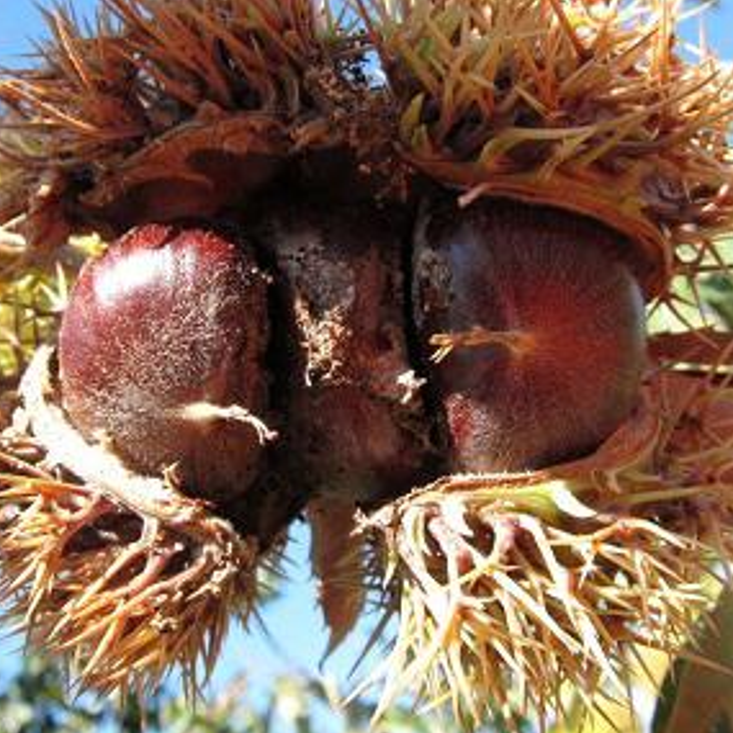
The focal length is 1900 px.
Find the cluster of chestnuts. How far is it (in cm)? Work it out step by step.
Pixel: (353, 351)
Edges: (60, 371), (641, 330)
Size in the image = sqrt((641 - 60)^2 + (371 - 330)^2) = 582 px
True size: about 5.7 cm
Depth = focal length * true size / size in the image = 1900 * 5.7 / 582 = 18.6 cm
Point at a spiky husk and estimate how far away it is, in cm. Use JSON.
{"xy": [561, 569], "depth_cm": 17.7}
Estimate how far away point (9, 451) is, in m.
0.190
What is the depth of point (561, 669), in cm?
18.3
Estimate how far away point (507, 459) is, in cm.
18.3
